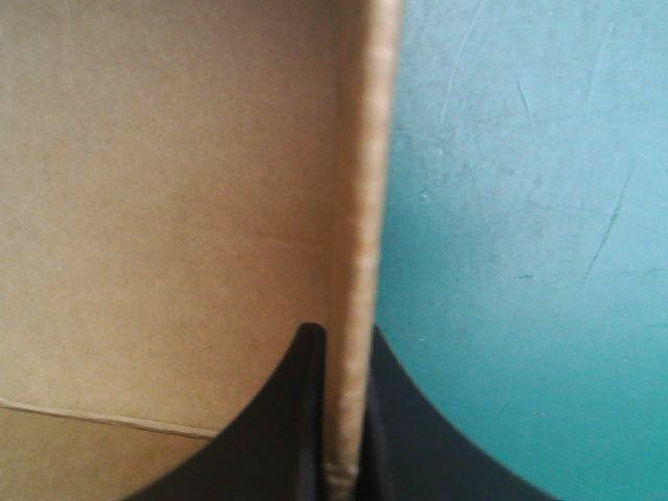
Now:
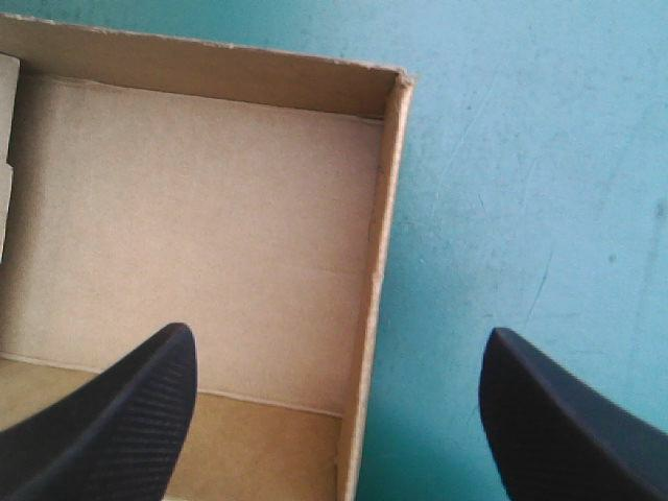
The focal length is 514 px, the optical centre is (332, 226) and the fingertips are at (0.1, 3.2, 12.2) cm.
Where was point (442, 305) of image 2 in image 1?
[455, 263]
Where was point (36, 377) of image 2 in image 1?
out of view
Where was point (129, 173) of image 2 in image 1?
out of view
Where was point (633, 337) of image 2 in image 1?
out of view
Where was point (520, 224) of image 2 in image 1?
[582, 132]
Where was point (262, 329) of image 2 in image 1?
[176, 331]
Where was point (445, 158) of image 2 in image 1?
[463, 21]
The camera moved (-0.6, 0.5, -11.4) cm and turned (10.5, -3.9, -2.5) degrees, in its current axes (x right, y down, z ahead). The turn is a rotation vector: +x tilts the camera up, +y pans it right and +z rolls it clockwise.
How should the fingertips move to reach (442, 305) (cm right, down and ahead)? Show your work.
Same point in image 1: (455, 263)
Lens distortion: small
With the camera's turn undone = (455, 263) rotated by (-10.5, 3.9, 2.5) degrees = (493, 368)
Disparity in y = 368 - 305 = 63 px
Pixels from centre = 368 - 226 = 142 px
Depth = (focal length * move down - pixels from centre * move ahead) / disparity = (514 * 0.5 - 142 * (-11.4)) / 63 = (257 - (-1618.8)) / 63 = 1875.8 / 63 = 29.8 cm
Right of the camera = (x - centre x) * depth / focal length = (442 - 332) * 29.8 / 514 = 6.4 cm
Down from the camera = (y - centre y) * depth / focal length = (305 - 226) * 29.8 / 514 = 4.6 cm
Offset = (right, down, depth) - fingertips = (6.4, 4.6, 29.8) - (0.1, 3.2, 12.2) = (6.3, 1.4, 17.6) cm
Would closing now pinch that exact spot? no
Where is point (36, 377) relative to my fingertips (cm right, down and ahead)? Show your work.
Same point in image 1: out of view, so can't triangulate
Depth ~ 29.8 cm
Right of the camera ~ -16.9 cm
Down from the camera ~ 8.7 cm
Offset = (right, down, depth) - fingertips = (-16.9, 8.7, 29.8) - (0.1, 3.2, 12.2) = (-17.0, 5.5, 17.6) cm
Would closing now pinch that exact spot? no
